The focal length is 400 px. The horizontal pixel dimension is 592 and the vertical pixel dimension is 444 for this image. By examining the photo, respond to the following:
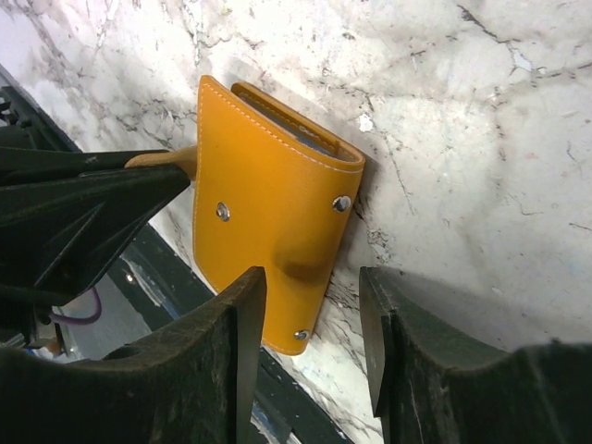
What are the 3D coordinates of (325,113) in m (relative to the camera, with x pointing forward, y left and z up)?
(0.142, -0.011, 0.039)

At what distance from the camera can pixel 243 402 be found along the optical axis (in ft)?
0.374

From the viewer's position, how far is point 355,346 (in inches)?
6.77

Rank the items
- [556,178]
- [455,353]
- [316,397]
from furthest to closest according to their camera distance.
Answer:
[316,397]
[556,178]
[455,353]

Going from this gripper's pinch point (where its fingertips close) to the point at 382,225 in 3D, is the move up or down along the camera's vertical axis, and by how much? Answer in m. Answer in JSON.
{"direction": "up", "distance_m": 0.018}

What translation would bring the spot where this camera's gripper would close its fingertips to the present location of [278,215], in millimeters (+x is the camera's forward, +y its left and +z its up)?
(0, 13, 22)

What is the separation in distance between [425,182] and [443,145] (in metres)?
0.013

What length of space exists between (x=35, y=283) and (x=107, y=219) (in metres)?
0.039

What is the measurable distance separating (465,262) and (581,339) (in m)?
0.036

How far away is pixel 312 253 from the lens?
0.487 ft

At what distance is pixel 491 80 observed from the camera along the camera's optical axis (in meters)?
0.097

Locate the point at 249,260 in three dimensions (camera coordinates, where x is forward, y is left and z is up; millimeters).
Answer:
(176, 20, -17)

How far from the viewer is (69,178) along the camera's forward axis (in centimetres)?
17.4

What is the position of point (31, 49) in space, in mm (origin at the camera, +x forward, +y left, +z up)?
(371, 230, 151)

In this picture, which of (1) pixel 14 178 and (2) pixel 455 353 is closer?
(2) pixel 455 353

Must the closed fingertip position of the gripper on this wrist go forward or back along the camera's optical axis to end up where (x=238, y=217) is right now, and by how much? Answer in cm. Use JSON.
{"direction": "forward", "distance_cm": 2.3}

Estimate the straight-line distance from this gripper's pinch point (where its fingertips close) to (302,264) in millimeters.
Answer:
7

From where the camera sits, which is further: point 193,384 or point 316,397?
point 316,397

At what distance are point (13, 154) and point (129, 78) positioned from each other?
97 mm

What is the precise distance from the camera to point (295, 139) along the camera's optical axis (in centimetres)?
13.2

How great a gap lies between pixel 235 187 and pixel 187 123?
6.9 centimetres

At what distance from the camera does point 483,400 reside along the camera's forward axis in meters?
0.045

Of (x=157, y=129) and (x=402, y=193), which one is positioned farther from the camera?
(x=157, y=129)

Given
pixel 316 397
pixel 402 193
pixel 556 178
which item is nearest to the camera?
pixel 556 178

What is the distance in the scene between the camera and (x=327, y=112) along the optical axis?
5.56 inches

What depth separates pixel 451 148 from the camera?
0.111 m

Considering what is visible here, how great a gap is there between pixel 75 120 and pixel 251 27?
253mm
